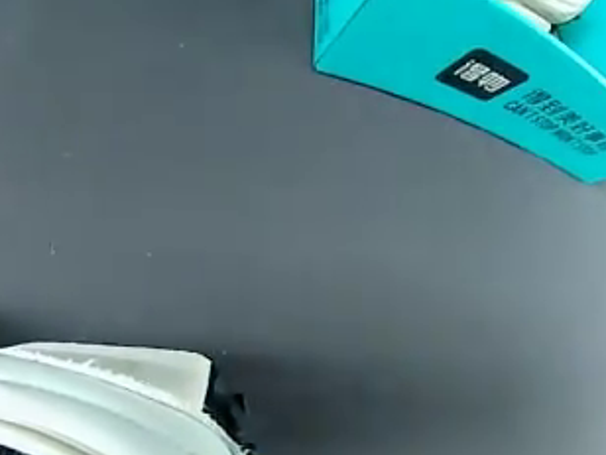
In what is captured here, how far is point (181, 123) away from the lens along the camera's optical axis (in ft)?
0.883

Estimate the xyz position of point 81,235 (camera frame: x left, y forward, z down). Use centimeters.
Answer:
(13.8, 23.5, -0.1)

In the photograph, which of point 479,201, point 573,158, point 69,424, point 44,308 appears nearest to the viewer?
point 69,424

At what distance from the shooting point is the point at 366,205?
1.004ft

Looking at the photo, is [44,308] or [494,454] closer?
[44,308]

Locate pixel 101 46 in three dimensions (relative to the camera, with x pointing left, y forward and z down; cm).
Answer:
(14.0, 25.9, -14.2)

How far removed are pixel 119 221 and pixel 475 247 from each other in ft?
0.922

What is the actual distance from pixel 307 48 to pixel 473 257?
0.717 ft

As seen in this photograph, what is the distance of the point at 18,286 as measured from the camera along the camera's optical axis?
215mm

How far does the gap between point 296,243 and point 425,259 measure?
0.355 feet

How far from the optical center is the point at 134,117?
0.850ft

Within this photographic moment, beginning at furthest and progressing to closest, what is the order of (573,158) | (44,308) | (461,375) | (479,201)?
(573,158), (479,201), (461,375), (44,308)

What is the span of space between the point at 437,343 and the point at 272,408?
0.470ft

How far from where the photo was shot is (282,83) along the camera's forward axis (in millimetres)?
300

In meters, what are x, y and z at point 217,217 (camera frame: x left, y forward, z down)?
(0.055, 0.266, -0.007)

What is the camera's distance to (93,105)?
0.251m

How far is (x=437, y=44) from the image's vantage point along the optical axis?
257mm

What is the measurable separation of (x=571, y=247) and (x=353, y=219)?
0.281 metres

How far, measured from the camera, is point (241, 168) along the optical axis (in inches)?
10.94

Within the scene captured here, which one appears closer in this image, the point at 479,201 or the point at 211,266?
the point at 211,266

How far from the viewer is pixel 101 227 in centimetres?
24.0

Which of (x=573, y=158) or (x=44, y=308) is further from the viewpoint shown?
(x=573, y=158)

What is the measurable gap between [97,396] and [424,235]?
28.5cm
